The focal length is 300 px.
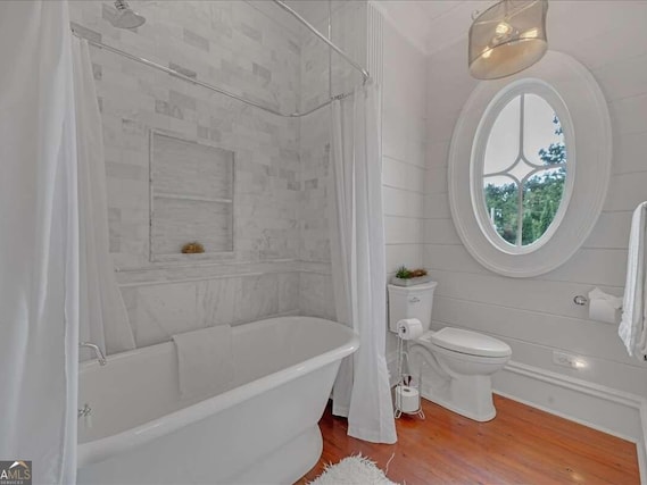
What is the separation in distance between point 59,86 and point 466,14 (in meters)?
2.86

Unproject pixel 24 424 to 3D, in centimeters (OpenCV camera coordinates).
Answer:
(-71, 43, 71)

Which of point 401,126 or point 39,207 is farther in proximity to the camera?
point 401,126

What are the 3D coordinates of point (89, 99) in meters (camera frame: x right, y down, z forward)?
(-1.06, -0.65, 1.35)

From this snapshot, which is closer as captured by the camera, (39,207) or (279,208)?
(39,207)

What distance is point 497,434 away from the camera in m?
1.84

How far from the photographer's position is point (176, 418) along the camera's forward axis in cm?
99

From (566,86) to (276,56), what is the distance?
211 centimetres

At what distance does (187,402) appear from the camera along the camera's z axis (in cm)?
169

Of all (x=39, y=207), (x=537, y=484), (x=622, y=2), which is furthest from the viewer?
(x=622, y=2)

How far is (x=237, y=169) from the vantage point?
2.17m

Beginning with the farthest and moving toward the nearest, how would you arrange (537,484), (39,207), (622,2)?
(622,2) > (537,484) > (39,207)

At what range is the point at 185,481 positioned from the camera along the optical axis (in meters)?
1.11

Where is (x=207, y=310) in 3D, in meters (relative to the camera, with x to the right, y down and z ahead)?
(-0.78, 0.46, 2.01)

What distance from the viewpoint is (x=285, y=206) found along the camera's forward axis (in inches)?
97.9

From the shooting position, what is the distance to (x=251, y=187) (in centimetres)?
227

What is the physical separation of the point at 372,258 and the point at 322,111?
4.30ft

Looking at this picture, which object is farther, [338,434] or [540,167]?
[540,167]

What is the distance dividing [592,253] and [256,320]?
7.61 feet

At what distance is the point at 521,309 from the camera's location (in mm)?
2208

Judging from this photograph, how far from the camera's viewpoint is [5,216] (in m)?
0.67

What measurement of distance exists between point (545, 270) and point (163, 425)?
7.76ft

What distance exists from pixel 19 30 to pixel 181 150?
49.1 inches
